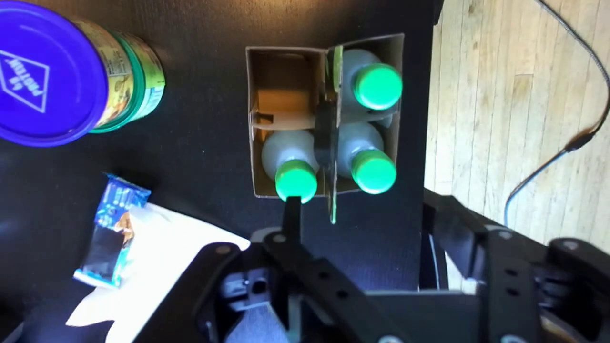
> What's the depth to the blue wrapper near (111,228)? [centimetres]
36.7
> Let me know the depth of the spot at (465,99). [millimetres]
1164
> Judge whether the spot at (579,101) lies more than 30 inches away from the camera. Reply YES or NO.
YES.
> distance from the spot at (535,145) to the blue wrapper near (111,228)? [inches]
52.6
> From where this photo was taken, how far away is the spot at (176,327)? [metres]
0.082
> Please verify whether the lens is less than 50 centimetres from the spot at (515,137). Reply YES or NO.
NO.
